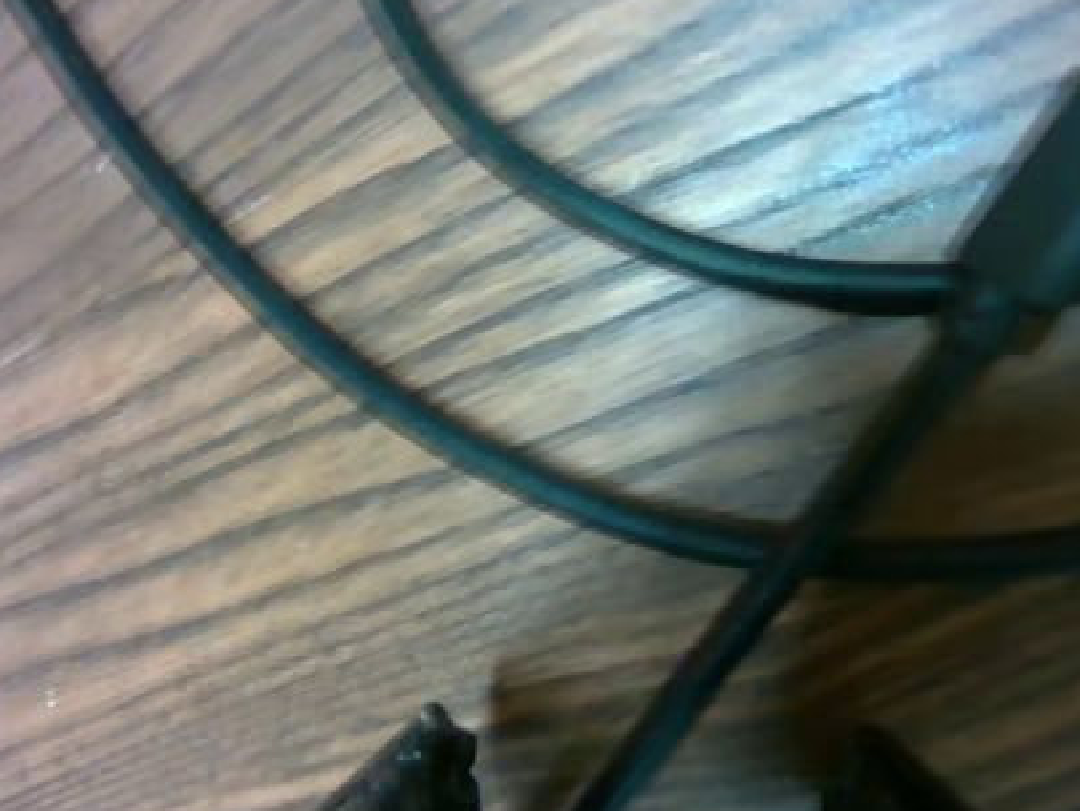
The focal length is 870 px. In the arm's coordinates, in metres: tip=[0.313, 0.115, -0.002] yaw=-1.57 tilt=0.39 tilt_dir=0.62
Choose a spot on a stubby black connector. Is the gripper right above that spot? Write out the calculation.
Stubby black connector: pixel (1070, 196)
Where the gripper would land: (684, 733)
Gap right in the image ≈ 0.037 m
Gap up in the image ≈ 0.059 m
Image right, in the arm's axes = (cos(yaw), sin(yaw)) = (cos(-1.57), sin(-1.57)) = (0.001, -1.000)
Image up, in the arm's axes = (-sin(yaw), cos(yaw)) = (1.000, 0.001)
Move = gap right · image right + gap up · image up = 0.037 · (0.001, -1.000) + 0.059 · (1.000, 0.001) = (0.059, -0.037) m
New position = tip + move = (0.313, 0.115) + (0.059, -0.037) = (0.372, 0.078) m
Length of the move = √(0.059² + (-0.037)²) = 0.070 m
Lined up (within 0.02 m)? 0.070 ≥ 0.02, so no
